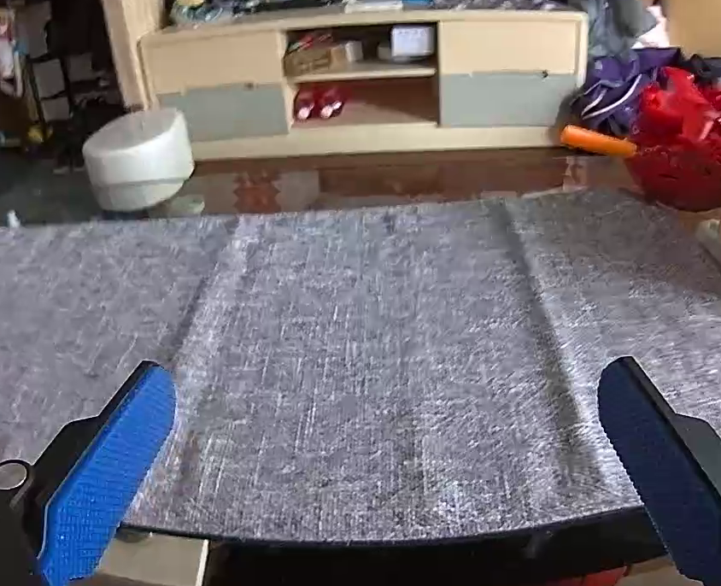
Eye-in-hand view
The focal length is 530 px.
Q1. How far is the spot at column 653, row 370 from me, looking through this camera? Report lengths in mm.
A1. ~368 millimetres

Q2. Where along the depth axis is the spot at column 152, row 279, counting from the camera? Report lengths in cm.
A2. ~52.3 centimetres

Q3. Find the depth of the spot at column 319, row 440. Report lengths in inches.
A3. ~14.0 inches

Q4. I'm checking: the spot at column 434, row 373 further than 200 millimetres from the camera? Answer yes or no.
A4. yes

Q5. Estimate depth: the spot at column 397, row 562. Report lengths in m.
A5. ~0.441 metres

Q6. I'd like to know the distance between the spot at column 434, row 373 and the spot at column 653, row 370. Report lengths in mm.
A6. ~176 millimetres

